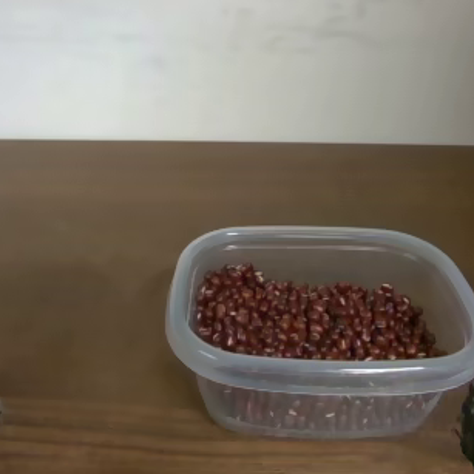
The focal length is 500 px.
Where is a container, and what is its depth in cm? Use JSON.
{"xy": [297, 399], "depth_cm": 24.0}
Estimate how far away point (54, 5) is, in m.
0.554
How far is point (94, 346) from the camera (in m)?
0.331
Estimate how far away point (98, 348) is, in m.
0.330
